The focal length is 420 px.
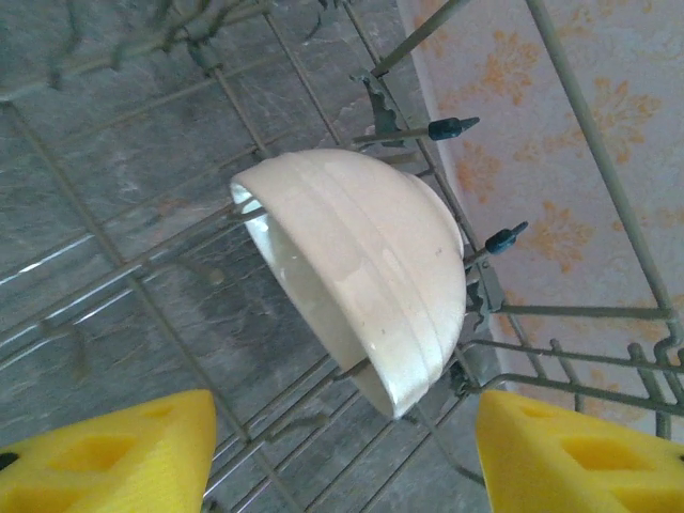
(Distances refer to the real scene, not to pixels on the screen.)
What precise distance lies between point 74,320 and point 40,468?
16.9 cm

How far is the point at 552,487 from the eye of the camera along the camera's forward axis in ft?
0.203

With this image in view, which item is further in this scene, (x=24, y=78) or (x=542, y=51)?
(x=542, y=51)

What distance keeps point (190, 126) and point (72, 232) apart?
8.5 cm

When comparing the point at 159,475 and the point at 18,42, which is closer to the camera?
the point at 159,475

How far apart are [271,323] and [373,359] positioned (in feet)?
0.457

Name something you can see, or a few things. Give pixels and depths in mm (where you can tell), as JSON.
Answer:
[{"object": "grey wire dish rack", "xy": [108, 250]}, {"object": "cream bowl", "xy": [353, 267], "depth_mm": 124}]

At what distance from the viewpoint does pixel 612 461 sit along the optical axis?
0.070 m

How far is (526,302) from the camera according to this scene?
1.239ft

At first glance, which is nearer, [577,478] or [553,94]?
[577,478]

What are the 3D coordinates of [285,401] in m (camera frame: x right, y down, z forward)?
(-0.036, 0.089, 0.250)

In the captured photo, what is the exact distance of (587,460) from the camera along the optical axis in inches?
2.81

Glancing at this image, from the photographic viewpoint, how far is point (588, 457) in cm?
7.1

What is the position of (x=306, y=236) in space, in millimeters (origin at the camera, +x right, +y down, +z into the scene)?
(-12, -5, 123)

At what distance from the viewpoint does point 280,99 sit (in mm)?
270

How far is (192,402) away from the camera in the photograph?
0.083 meters

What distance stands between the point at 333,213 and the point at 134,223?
5.68 inches

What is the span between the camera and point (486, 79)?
1.147 ft
